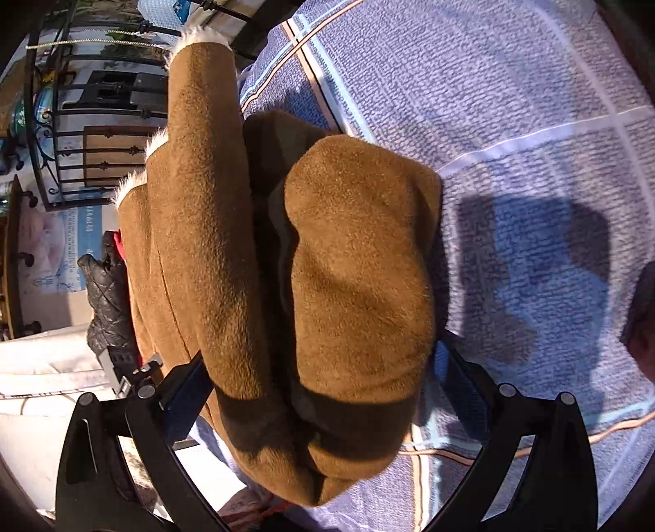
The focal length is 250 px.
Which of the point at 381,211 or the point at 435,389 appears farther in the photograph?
the point at 435,389

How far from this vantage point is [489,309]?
0.095 metres

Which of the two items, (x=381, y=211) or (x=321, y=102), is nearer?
(x=381, y=211)

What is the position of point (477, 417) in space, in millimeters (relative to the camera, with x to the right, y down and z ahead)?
(51, 50, 62)

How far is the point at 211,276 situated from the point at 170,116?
0.074m

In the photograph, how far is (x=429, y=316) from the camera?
8.3cm

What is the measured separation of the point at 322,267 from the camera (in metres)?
0.087

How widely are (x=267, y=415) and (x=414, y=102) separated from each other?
0.159 meters

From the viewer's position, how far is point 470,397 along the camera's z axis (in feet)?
0.226

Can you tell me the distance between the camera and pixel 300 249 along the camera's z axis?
9.2 centimetres

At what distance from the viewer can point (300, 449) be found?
0.093 metres

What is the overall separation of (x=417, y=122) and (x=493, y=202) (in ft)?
0.172

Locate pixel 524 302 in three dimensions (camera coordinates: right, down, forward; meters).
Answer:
(0.086, 0.016, 0.083)

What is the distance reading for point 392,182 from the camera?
0.084 m

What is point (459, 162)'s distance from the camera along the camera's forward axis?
0.095 m

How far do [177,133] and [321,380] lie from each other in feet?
0.368

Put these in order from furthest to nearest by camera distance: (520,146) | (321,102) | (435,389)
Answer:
1. (321,102)
2. (435,389)
3. (520,146)

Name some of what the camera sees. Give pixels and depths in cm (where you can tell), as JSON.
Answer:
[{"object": "dark garment", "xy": [643, 319]}, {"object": "black quilted jacket", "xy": [102, 295]}, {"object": "coat", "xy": [360, 266], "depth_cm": 8.3}]
